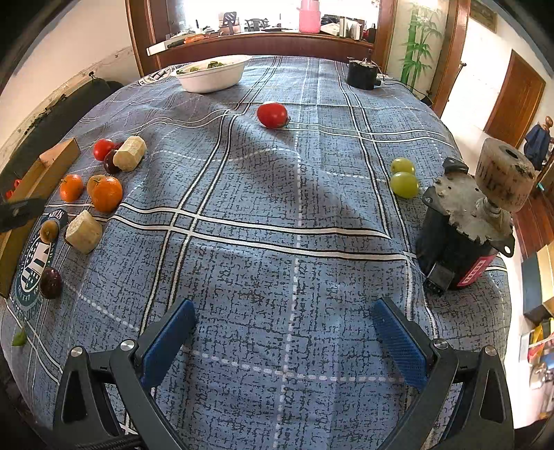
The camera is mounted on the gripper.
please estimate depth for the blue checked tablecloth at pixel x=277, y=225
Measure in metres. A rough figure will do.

Roughly 0.14 metres.

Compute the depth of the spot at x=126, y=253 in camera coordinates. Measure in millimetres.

Looks like 126 millimetres.

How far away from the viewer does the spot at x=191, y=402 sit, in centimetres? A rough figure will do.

8 centimetres or so.

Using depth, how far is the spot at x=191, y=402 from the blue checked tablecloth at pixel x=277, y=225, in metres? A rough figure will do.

0.12 metres

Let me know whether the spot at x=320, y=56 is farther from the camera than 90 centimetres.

no

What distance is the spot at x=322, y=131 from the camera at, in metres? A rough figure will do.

Its depth is about 0.21 metres.

